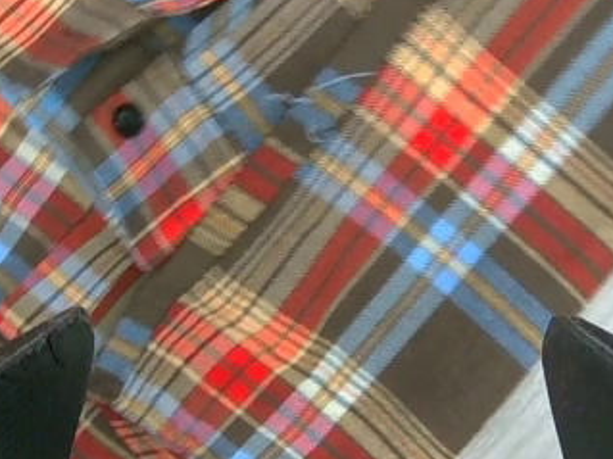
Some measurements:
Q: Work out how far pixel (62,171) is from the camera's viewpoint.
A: Around 0.282 metres
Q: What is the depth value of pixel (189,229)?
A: Around 0.264 metres
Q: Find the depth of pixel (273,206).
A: Around 0.263 metres
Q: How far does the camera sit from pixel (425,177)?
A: Around 0.273 metres
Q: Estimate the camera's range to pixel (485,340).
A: Around 0.275 metres
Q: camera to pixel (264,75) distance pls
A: Around 0.265 metres
